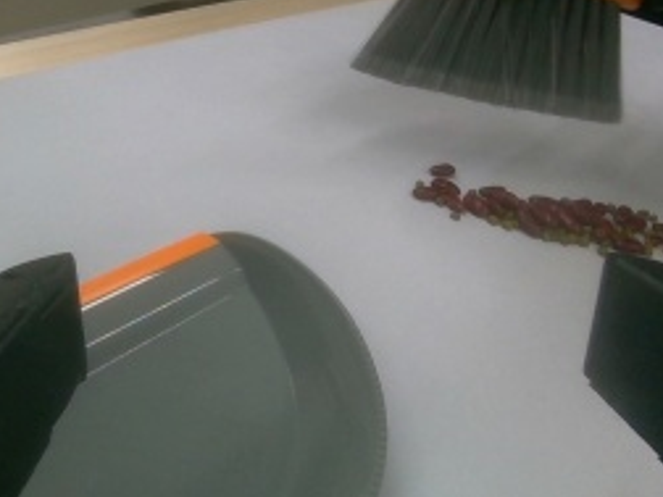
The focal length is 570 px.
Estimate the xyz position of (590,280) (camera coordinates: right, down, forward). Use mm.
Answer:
(120, 15, 279)

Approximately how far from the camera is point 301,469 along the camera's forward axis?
0.19 metres

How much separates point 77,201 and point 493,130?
0.26m

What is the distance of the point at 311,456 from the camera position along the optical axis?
0.19 m

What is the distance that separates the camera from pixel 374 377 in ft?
0.67

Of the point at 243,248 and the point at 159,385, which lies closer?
the point at 159,385

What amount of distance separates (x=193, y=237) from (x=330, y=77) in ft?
0.66

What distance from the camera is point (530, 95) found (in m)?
0.29

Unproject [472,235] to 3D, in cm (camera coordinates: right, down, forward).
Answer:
(6.9, -0.7, 29.2)

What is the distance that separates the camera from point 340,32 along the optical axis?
47.0cm

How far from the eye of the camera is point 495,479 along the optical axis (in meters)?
0.20

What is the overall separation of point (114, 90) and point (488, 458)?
0.30m

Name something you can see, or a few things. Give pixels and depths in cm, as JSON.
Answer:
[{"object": "dustpan", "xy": [243, 414], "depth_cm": 19.6}]

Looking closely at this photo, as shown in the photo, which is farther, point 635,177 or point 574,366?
point 635,177

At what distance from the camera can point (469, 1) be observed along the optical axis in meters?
0.29

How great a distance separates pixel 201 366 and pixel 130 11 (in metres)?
1.53

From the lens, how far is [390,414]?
208mm

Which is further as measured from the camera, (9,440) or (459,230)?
(459,230)
